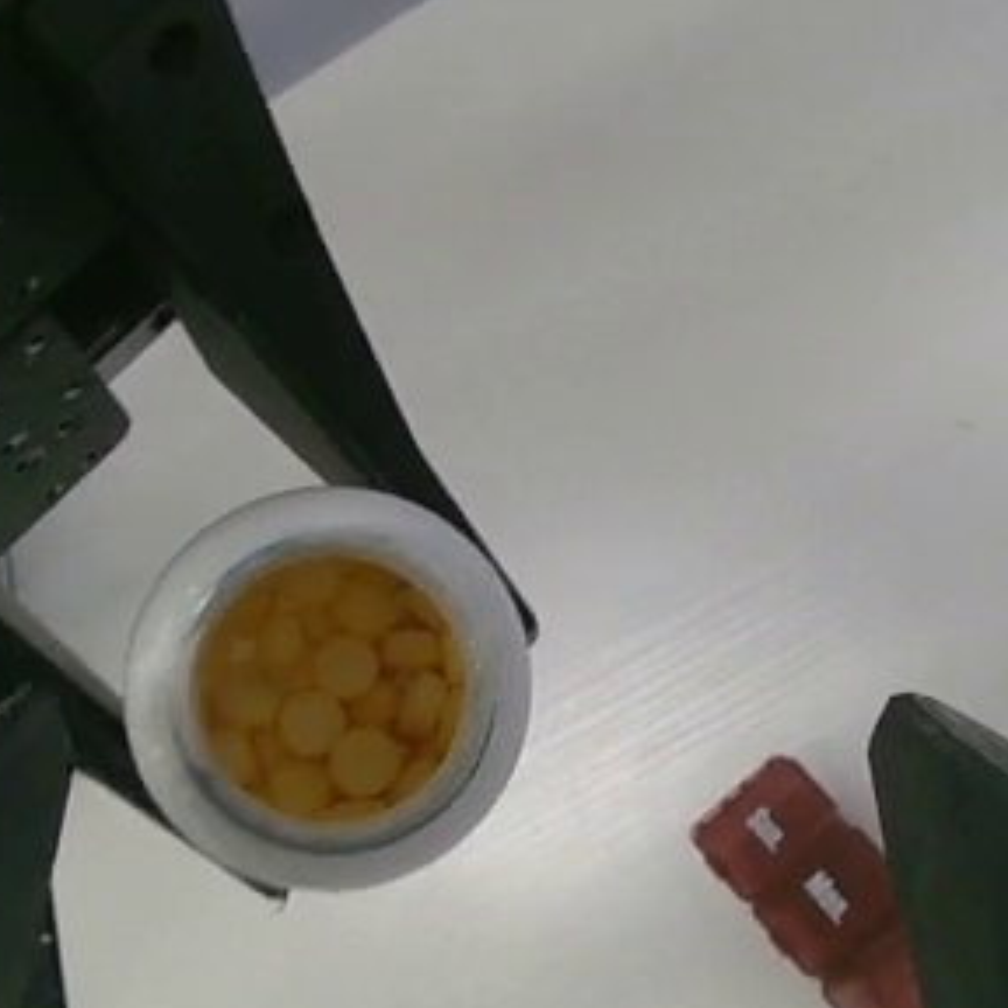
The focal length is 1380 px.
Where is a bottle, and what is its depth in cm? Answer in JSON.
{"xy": [334, 652], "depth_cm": 15.9}
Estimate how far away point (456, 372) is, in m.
0.566
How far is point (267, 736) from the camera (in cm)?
15.7
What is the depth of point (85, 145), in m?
0.183
